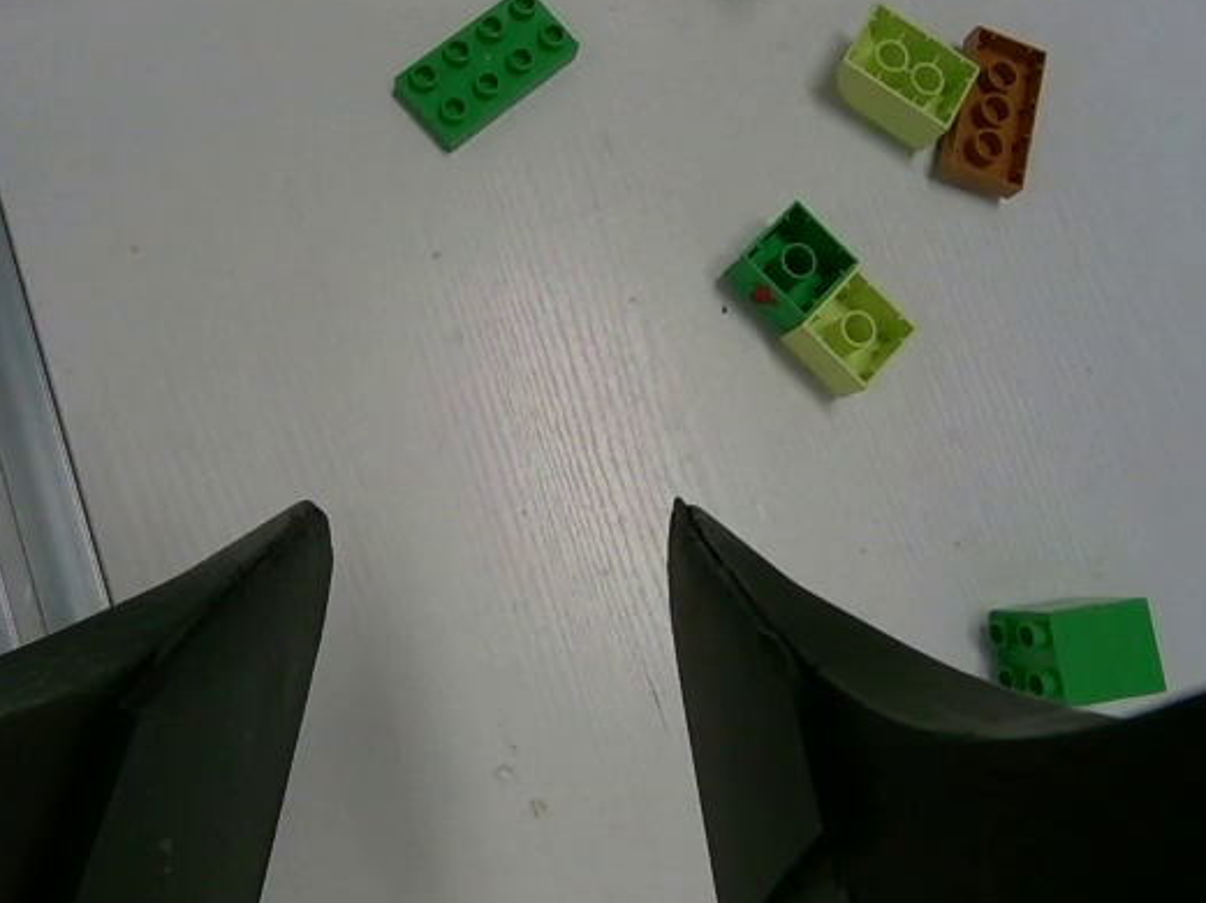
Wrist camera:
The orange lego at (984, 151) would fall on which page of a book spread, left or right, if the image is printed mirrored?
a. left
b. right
a.
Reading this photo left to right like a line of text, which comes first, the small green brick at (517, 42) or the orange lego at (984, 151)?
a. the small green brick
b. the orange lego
a.
